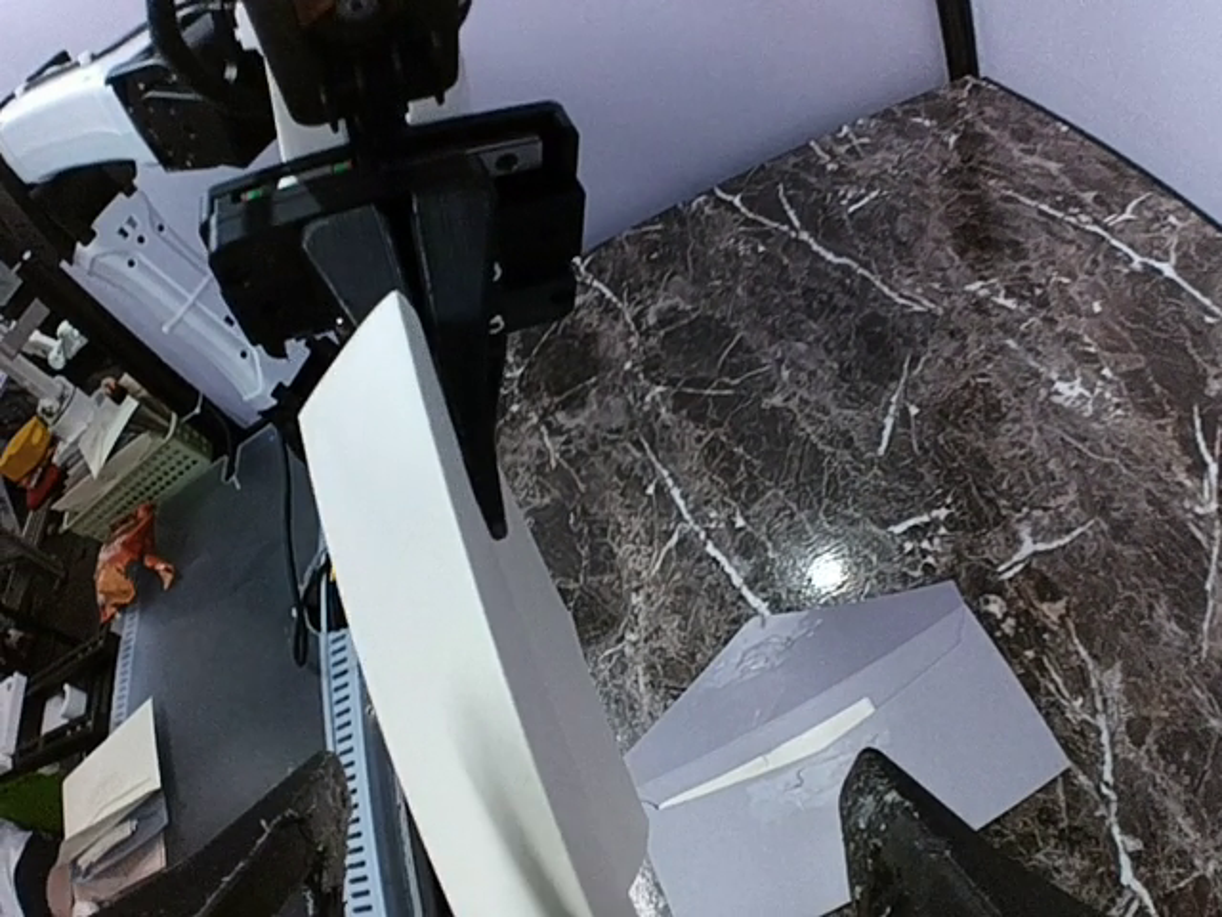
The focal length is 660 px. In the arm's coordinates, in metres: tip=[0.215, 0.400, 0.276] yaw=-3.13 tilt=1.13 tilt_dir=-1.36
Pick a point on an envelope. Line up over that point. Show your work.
Envelope: at (739, 772)
Spot straight below the gripper: (791, 843)
Offset right in the picture ≈ -0.024 m
Offset up in the picture ≈ 0.043 m
Picture right, in the arm's axes = (cos(yaw), sin(yaw)) = (cos(-3.13), sin(-3.13)) = (-1.000, -0.012)
Picture up, in the arm's axes = (-sin(yaw), cos(yaw)) = (0.012, -1.000)
Move = offset right · picture right + offset up · picture up = -0.024 · (-1.000, -0.012) + 0.043 · (0.012, -1.000) = (0.025, -0.043) m
Target = tip + move = (0.215, 0.400) + (0.025, -0.043) = (0.240, 0.357) m
Length of the move = √(0.025² + (-0.043)²) = 0.050 m
Lined up before the move (within 0.02 m)? 0.050 ≥ 0.02, so no
